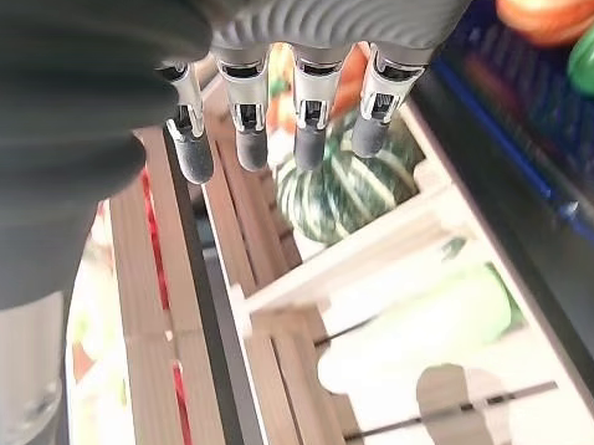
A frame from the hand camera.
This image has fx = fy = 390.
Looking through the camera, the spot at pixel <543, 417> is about 47 cm away.
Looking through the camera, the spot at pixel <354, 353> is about 56 cm away.
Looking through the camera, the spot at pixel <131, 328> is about 55 cm away.
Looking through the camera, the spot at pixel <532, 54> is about 57 cm away.
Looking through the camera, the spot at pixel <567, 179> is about 45 cm away.
